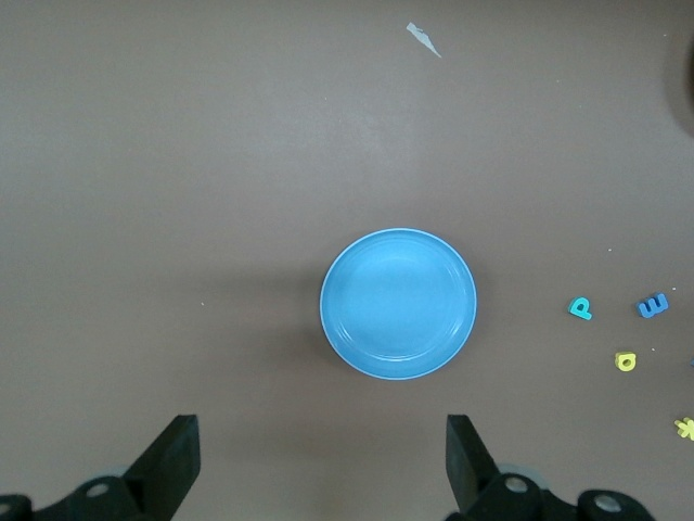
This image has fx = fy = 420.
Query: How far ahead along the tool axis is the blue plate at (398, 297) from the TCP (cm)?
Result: 37.9 cm
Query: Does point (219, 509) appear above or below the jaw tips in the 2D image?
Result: below
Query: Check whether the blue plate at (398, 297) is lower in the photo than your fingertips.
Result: no
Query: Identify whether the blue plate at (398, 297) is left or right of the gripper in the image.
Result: right
